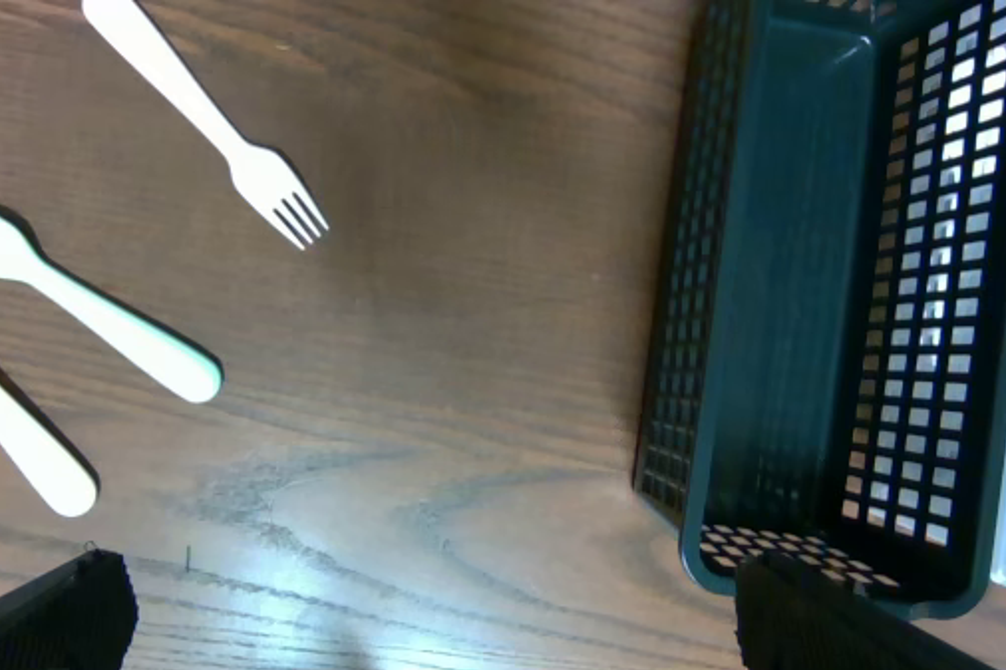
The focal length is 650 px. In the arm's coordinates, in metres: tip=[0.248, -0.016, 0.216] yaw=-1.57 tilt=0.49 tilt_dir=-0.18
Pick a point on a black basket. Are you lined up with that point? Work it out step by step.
Black basket: at (863, 126)
Where the gripper would land: (378, 438)
Gap right in the image ≈ 0.255 m
Gap up in the image ≈ 0.167 m
Image right, in the arm's axes = (cos(yaw), sin(yaw)) = (cos(-1.57), sin(-1.57)) = (0.001, -1.000)
Image up, in the arm's axes = (-sin(yaw), cos(yaw)) = (1.000, 0.001)
Move = gap right · image right + gap up · image up = 0.255 · (0.001, -1.000) + 0.167 · (1.000, 0.001) = (0.167, -0.255) m
Target = tip + move = (0.248, -0.016) + (0.167, -0.255) = (0.415, -0.271) m
Distance to move = √(0.167² + (-0.255)²) = 0.305 m
Lined up (within 0.02 m)? 0.305 ≥ 0.02, so no
